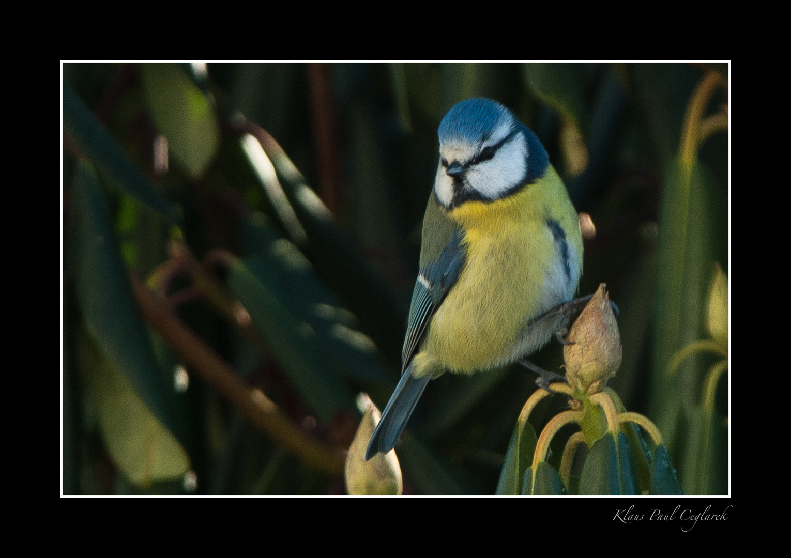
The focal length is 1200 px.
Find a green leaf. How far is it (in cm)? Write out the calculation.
Location: (683, 288)
Edges: (671, 449), (695, 162)
Size in the image = sqrt((695 - 671)^2 + (449 - 162)^2) = 288 px
Real size: about 9.2 cm
Distance from the camera = focal length * real size / size in the image = 1200 * 9.2 / 288 = 38.3 cm
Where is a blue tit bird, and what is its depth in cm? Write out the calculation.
Location: (486, 259)
Edges: (384, 452), (520, 123)
Size in the image = sqrt((520 - 384)^2 + (452 - 123)^2) = 356 px
Real size: about 10.7 cm
Distance from the camera = focal length * real size / size in the image = 1200 * 10.7 / 356 = 36.1 cm
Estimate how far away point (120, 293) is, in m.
0.382
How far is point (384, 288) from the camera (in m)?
0.409
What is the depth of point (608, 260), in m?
0.407
